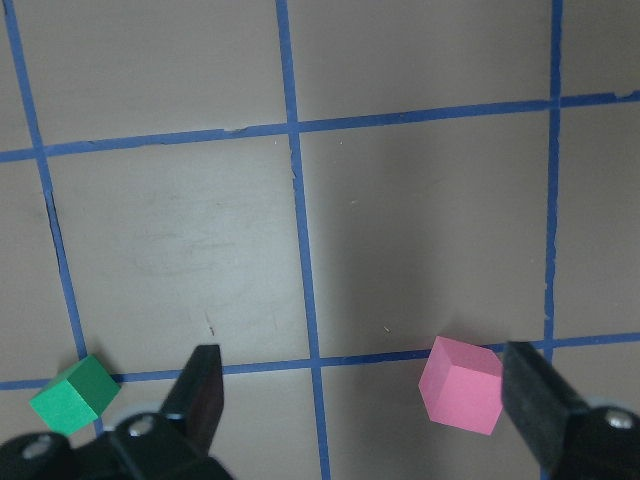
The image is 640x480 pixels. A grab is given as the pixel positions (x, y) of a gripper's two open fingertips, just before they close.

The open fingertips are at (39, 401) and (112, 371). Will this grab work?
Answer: Yes

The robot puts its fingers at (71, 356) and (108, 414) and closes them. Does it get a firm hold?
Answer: Yes

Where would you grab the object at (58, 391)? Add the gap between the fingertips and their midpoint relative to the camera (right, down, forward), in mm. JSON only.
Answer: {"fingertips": [[56, 360], [118, 410]], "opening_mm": 79, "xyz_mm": [-240, 147, 466]}

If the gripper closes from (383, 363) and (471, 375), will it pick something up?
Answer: No

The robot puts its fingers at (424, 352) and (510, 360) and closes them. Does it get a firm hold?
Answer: Yes

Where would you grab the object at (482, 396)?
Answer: [[416, 376], [504, 389]]

